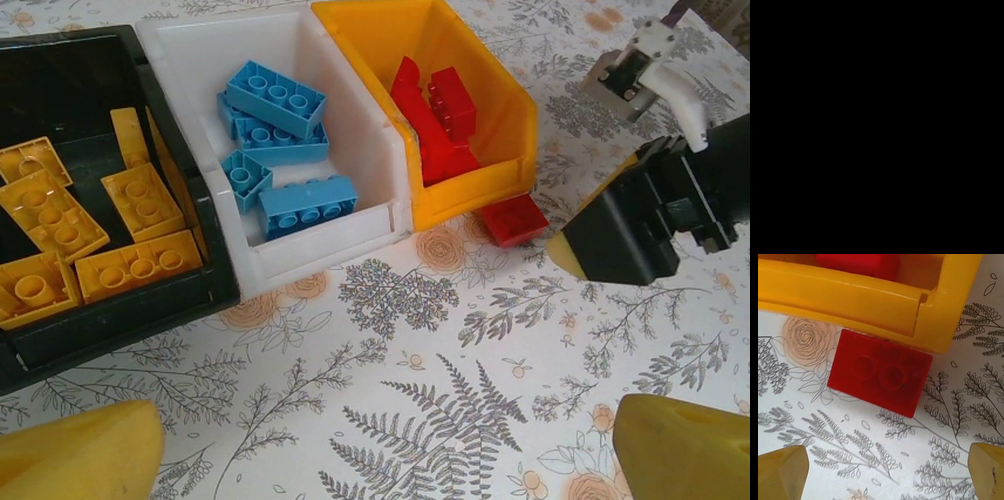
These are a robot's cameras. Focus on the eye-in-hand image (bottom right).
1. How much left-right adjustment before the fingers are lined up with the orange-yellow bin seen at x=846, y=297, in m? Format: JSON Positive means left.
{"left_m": 0.017}
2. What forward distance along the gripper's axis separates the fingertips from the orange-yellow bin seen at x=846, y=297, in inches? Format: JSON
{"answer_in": 1.0}
